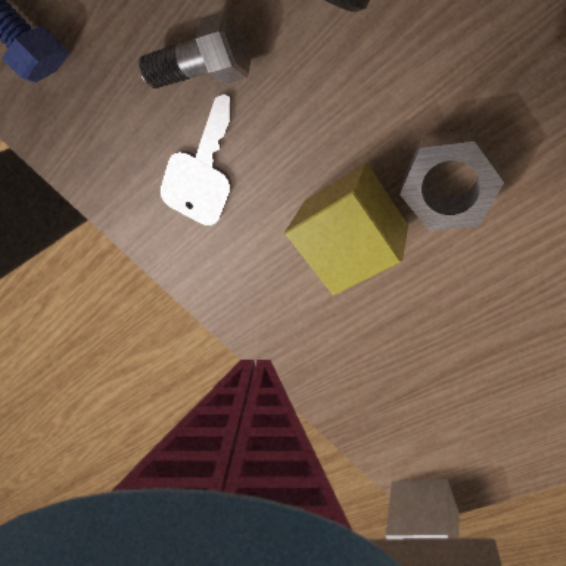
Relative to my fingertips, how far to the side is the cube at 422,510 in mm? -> 66 mm to the right.
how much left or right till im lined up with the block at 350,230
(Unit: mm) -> 25 mm to the right.
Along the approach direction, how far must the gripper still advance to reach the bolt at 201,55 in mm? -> 87 mm.
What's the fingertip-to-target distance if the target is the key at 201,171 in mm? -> 109 mm.
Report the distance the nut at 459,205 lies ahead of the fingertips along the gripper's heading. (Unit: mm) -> 75 mm.
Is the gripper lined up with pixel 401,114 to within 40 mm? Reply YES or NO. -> NO.
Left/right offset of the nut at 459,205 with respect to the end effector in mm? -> 67 mm to the right.
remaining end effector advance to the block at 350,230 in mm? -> 60 mm.
